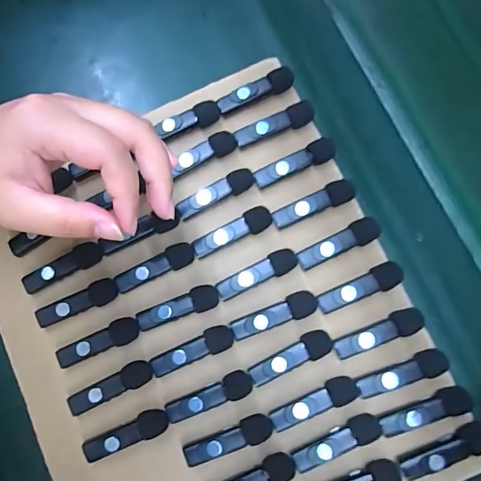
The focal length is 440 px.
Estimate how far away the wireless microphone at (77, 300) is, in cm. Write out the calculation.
Edges: (36, 317), (117, 287)
Physical size across the view ~ 6.7 cm
Size in the image = sqrt((117 - 36)**2 + (317 - 287)**2) = 86 px
Depth = focal length * physical size / size in the image = 440 * 6.7 / 86 = 34.3 cm
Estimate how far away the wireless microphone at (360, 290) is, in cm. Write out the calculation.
Edges: (319, 307), (400, 270)
Physical size across the view ~ 6.6 cm
Size in the image = sqrt((400 - 319)**2 + (307 - 270)**2) = 89 px
Depth = focal length * physical size / size in the image = 440 * 6.6 / 89 = 32.6 cm
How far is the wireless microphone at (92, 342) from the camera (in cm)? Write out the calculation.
Edges: (56, 357), (139, 325)
Physical size across the view ~ 6.8 cm
Size in the image = sqrt((139 - 56)**2 + (357 - 325)**2) = 89 px
Depth = focal length * physical size / size in the image = 440 * 6.8 / 89 = 33.6 cm
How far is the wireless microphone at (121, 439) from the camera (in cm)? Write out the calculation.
Edges: (85, 456), (168, 415)
Physical size across the view ~ 6.8 cm
Size in the image = sqrt((168 - 85)**2 + (456 - 415)**2) = 93 px
Depth = focal length * physical size / size in the image = 440 * 6.8 / 93 = 32.2 cm
